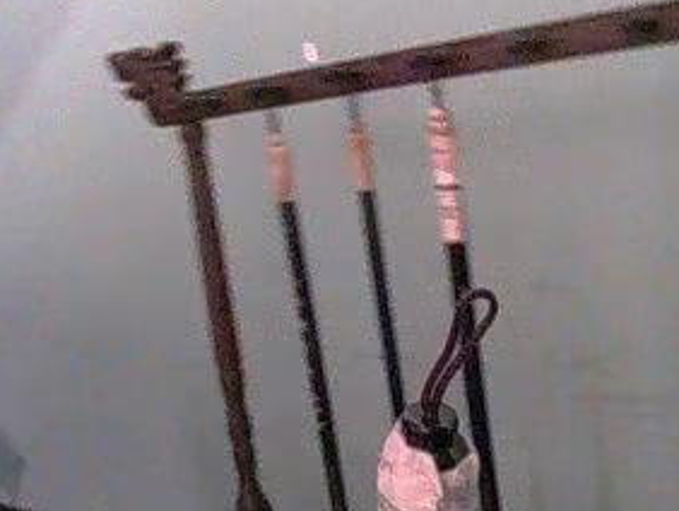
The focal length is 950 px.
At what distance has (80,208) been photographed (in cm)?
74.2

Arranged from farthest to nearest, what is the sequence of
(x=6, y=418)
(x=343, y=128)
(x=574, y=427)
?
(x=6, y=418), (x=343, y=128), (x=574, y=427)

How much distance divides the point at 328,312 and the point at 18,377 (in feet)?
1.315

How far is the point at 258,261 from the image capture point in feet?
2.068

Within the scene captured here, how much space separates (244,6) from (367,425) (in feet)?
0.885

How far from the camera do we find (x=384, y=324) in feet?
1.290

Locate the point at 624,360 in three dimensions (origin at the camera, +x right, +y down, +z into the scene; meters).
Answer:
(0.145, 0.053, 0.474)

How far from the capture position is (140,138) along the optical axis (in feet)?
2.223

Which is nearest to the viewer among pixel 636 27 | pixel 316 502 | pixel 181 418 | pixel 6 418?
pixel 636 27

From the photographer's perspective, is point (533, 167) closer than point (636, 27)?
No

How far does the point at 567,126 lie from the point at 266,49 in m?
0.203

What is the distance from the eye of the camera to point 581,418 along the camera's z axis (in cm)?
49.9

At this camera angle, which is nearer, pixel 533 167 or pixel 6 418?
pixel 533 167

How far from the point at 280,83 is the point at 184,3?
24.0cm

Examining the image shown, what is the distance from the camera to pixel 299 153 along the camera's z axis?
585 millimetres

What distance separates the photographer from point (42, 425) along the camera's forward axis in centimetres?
86.4

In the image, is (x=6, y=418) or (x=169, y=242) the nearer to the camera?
(x=169, y=242)

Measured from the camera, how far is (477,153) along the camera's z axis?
1.646 feet

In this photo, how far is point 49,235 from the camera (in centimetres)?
77.8

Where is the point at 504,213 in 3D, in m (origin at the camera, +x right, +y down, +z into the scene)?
(0.087, -0.022, 0.500)

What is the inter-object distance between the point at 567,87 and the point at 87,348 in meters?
0.482

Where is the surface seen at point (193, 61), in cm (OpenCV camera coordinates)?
(-9.4, -12.5, 62.3)

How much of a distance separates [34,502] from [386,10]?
24.59 inches
